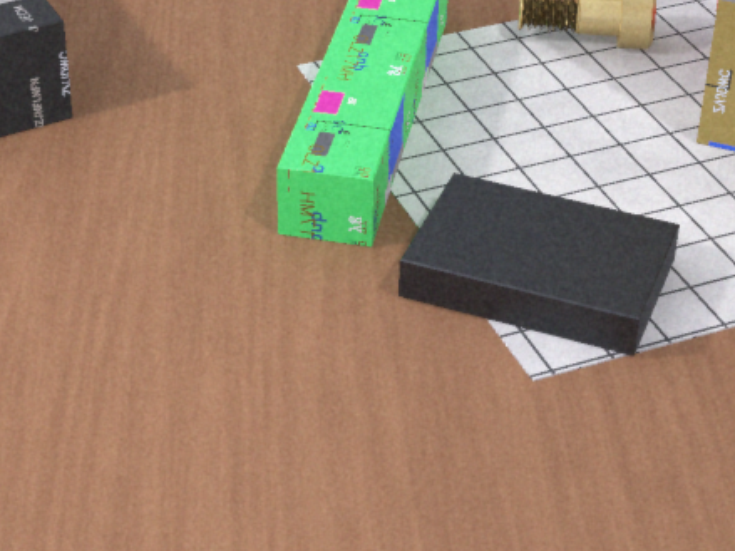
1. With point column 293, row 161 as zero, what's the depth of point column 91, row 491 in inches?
-4.3 in.
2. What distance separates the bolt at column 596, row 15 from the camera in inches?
35.6 in.
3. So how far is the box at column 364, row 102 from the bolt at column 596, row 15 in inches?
6.3 in.
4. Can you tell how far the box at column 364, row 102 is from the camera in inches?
31.8 in.
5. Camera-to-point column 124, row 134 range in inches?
33.5 in.
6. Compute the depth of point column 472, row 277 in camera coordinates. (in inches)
29.0 in.
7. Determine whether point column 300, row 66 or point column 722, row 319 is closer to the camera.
Point column 722, row 319.
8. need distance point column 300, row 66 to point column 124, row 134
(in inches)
4.1 in.
